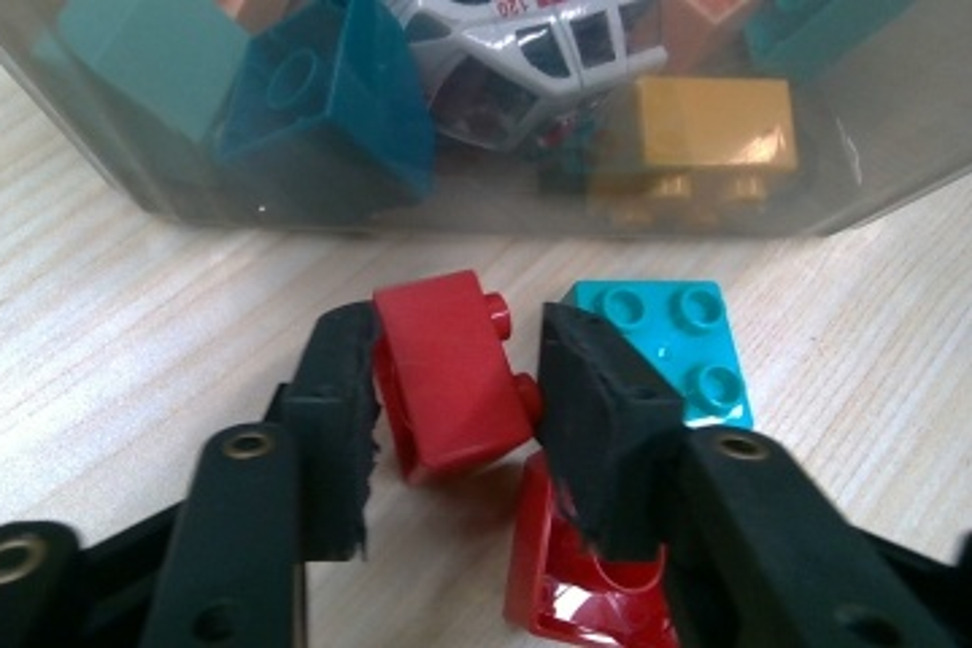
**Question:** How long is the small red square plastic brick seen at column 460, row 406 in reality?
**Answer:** Lengthwise, the small red square plastic brick seen at column 460, row 406 comes in at around 33 mm.

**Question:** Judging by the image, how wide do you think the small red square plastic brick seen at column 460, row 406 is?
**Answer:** Edge to edge, the small red square plastic brick seen at column 460, row 406 spans 21 mm.

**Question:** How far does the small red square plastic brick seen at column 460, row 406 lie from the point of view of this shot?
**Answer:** The range from the camera to the small red square plastic brick seen at column 460, row 406 is 92 mm.

